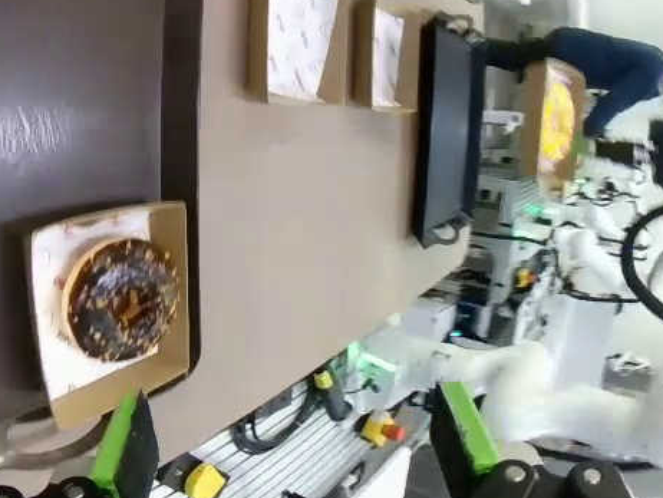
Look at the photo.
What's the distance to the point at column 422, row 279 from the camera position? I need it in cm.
92.8 cm
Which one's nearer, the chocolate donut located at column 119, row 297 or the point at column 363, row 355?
The chocolate donut located at column 119, row 297
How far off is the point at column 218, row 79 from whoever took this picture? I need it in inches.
16.8 in
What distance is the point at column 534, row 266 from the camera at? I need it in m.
2.628 m
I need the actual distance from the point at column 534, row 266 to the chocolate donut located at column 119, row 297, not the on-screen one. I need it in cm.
259.9 cm
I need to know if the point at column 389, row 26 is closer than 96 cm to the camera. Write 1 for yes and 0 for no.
1
